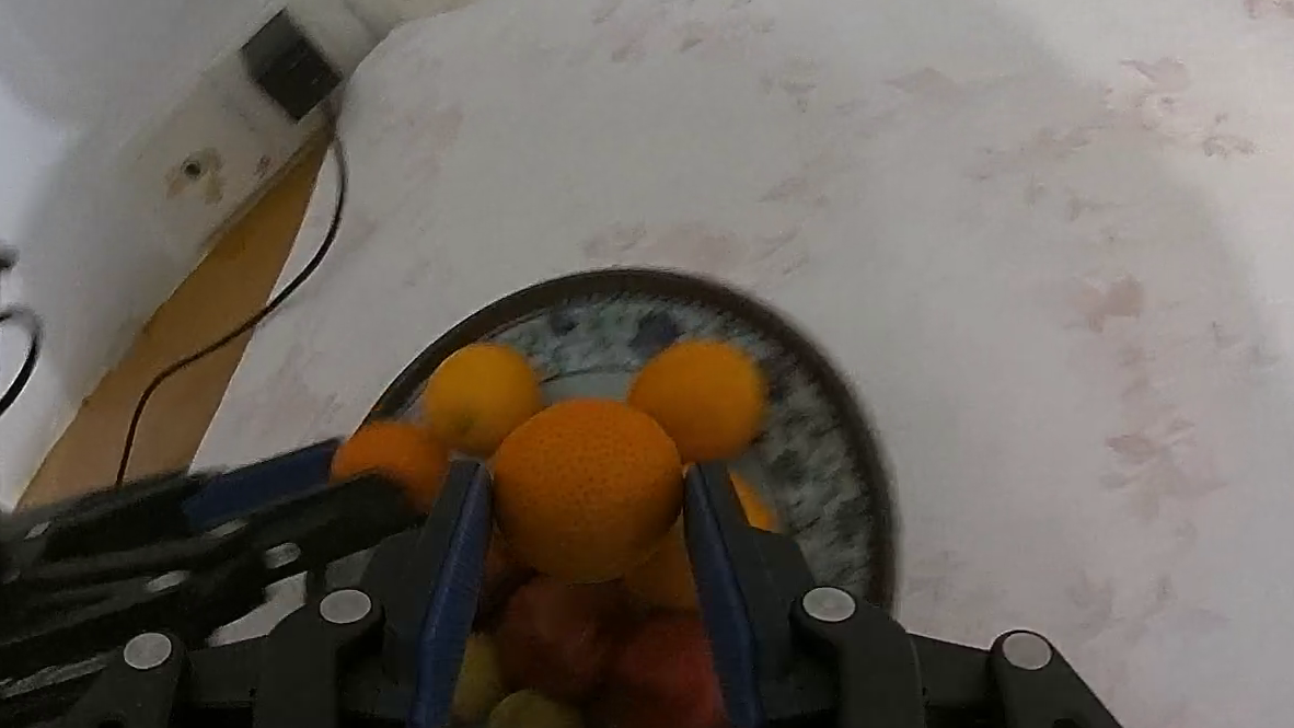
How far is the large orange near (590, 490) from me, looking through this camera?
11.2 centimetres
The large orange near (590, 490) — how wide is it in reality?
3.6 centimetres
